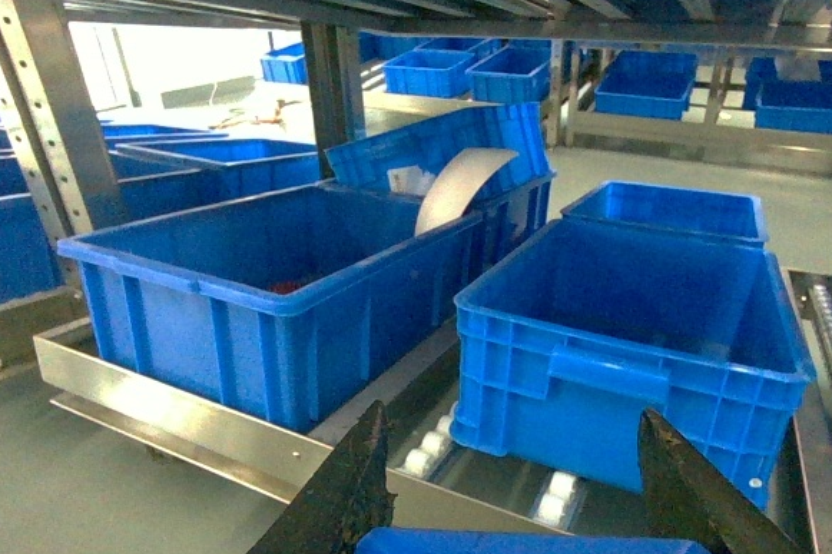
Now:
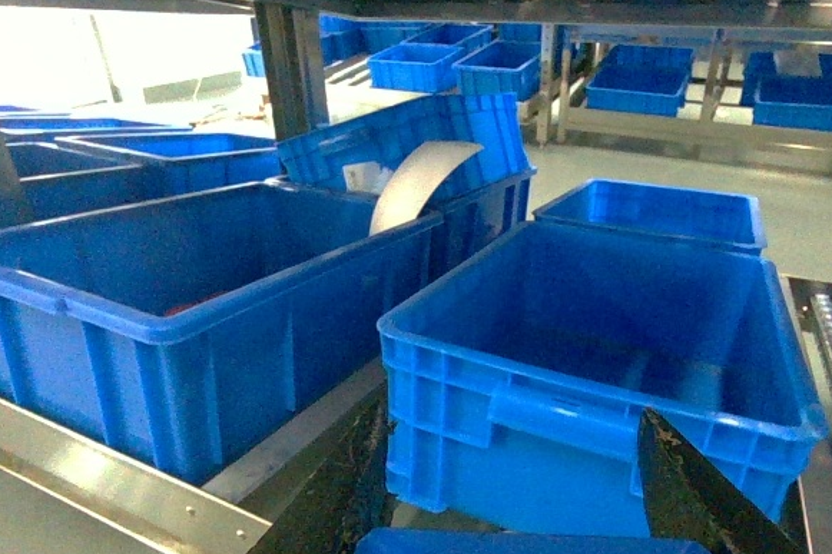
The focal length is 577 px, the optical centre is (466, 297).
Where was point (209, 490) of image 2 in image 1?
[314, 437]
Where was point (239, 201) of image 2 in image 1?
[297, 201]
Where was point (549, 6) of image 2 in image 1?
[570, 25]
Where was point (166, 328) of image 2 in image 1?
[287, 303]
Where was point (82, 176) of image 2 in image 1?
[154, 180]
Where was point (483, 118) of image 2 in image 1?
[511, 126]
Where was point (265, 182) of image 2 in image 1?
[316, 185]
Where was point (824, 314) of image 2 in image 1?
[821, 302]
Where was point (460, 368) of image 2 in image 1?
[524, 334]
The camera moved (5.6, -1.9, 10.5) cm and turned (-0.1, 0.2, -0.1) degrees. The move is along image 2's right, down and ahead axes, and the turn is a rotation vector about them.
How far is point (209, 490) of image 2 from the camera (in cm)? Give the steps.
In image 1: (314, 437)
Lens distortion: small
With the camera's turn undone = (314, 437) rotated by (0.1, -0.2, 0.1) degrees = (312, 436)
Shift in x = 312 − 209 = 103 px
Pixels from centre = 312 − 466 = -154 px
Depth = (focal length × move right − pixels from centre × move ahead) ÷ shift = (577 × 5.6 − (-154) × 10.5) ÷ 103 = (3231.2 − (-1617)) ÷ 103 = 4848.2 ÷ 103 = 47.1 cm
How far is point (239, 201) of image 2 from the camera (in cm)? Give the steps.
In image 1: (297, 201)
Lens distortion: small
With the camera's turn undone = (297, 201) rotated by (0.1, -0.2, 0.1) degrees = (295, 200)
Shift in x = 295 − 239 = 56 px
Pixels from centre = 295 − 466 = -171 px
Depth = (focal length × move right − pixels from centre × move ahead) ÷ shift = (577 × 5.6 − (-171) × 10.5) ÷ 56 = (3231.2 − (-1795.5)) ÷ 56 = 5026.7 ÷ 56 = 89.8 cm
